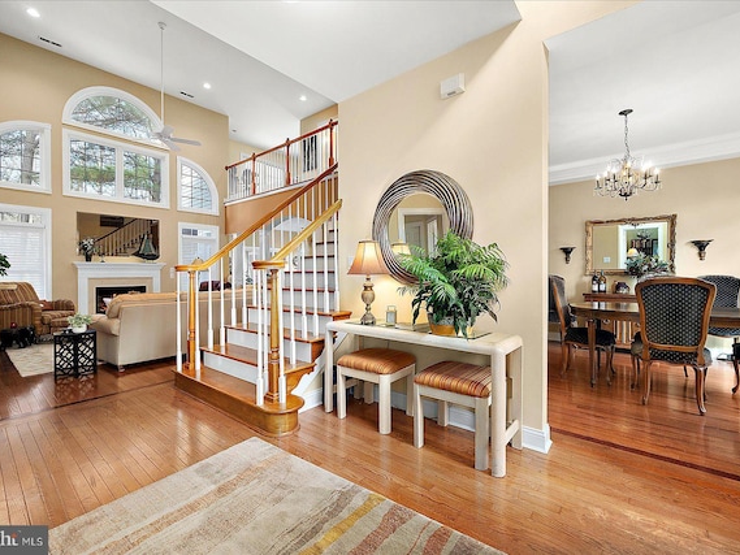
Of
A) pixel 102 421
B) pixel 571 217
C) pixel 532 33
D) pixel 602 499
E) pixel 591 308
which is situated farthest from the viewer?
pixel 571 217

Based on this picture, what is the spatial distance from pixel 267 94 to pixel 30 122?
14.3ft

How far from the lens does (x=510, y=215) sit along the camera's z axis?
7.60ft

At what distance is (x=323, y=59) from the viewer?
8.83 feet

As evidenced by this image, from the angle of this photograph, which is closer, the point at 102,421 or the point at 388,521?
the point at 388,521

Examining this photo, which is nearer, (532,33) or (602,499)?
(602,499)

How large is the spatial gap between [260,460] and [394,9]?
2930 millimetres

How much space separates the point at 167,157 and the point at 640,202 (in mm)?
9637

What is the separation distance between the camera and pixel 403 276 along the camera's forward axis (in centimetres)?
285

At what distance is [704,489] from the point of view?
1.77 m

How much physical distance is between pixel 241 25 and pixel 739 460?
420 cm

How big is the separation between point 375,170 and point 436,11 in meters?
1.25

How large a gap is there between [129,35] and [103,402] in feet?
20.6

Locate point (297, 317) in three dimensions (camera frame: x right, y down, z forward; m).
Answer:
(-0.74, 0.41, 3.49)

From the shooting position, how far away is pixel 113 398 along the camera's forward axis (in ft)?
10.2

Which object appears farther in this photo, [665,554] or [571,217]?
[571,217]

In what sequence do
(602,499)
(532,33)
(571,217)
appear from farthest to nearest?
(571,217)
(532,33)
(602,499)

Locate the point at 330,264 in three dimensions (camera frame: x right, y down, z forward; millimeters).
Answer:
(-455, -155, 4042)

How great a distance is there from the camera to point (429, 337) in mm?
2256

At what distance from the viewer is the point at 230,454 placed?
215 centimetres

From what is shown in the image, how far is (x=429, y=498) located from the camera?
5.63ft

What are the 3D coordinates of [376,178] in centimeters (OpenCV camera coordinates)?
(6, -90, 311)

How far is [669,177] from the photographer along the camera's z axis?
5.06 metres
